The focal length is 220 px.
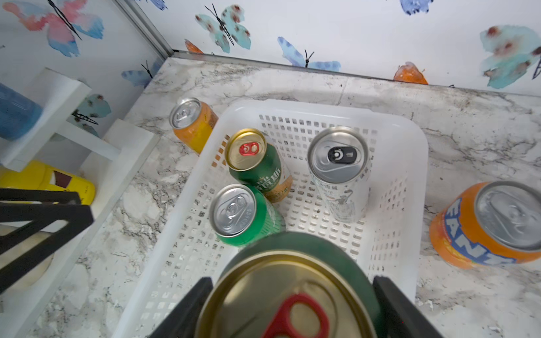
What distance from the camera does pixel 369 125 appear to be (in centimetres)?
25.2

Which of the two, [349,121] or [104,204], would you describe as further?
[104,204]

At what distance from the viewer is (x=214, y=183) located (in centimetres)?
29.6

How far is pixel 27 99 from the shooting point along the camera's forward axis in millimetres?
355

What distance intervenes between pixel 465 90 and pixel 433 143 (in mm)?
108

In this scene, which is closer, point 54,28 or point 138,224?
point 138,224

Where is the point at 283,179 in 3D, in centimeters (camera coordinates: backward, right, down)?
(-30.6, 2.0, 1.3)

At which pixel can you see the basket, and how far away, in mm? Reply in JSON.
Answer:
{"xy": [313, 107], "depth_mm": 280}

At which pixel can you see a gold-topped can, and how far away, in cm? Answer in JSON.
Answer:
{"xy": [289, 316], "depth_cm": 6.5}

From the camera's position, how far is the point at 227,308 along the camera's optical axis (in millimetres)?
73

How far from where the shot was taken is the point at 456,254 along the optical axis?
8.30 inches

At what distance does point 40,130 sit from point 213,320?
1.380 ft

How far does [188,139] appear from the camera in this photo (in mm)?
339

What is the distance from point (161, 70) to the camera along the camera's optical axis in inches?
24.45

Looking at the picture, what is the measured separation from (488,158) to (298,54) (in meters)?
0.364

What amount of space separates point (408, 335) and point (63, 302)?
0.552 meters

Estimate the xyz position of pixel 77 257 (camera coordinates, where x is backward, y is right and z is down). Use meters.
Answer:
(-0.436, -0.350, 0.150)

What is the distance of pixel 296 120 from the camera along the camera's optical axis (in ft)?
0.970

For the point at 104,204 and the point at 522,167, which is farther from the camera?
the point at 104,204
